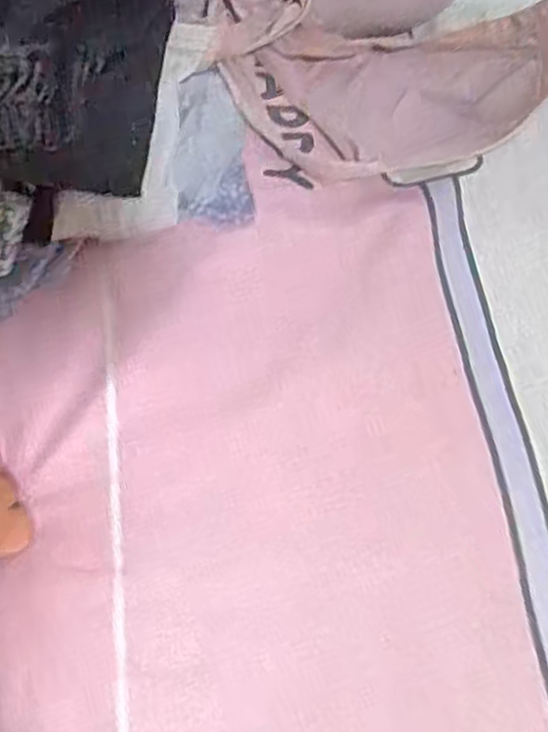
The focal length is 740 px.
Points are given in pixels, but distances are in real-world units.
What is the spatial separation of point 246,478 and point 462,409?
0.14 m

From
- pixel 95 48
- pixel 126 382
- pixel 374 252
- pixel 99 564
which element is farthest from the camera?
pixel 374 252

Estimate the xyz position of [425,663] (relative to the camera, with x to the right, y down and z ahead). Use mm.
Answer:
(86, 170, 437)

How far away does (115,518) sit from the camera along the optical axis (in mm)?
429

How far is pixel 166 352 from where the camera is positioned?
46.9cm

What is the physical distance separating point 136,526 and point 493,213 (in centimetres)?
34.2

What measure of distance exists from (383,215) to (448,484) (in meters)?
0.19

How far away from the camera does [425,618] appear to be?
17.48 inches

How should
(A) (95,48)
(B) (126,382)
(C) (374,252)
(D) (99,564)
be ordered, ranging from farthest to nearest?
(C) (374,252), (B) (126,382), (D) (99,564), (A) (95,48)

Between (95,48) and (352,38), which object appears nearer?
(95,48)

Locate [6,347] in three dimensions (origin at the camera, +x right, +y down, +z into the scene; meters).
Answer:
(-0.174, -0.012, 0.467)

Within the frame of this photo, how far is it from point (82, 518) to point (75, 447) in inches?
1.75

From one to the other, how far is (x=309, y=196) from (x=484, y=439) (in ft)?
0.67

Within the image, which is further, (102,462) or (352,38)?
(352,38)

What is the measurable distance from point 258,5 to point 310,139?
0.349 feet

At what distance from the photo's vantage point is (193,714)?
1.348 ft

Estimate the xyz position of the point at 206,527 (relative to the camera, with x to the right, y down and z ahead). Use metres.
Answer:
(-0.040, 0.095, 0.437)

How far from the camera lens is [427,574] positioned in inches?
17.76

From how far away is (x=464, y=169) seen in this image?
0.55 m

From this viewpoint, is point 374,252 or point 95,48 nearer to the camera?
point 95,48

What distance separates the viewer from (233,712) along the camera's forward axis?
415mm

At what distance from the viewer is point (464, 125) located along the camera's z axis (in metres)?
0.55

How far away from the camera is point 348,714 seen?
42.6 cm
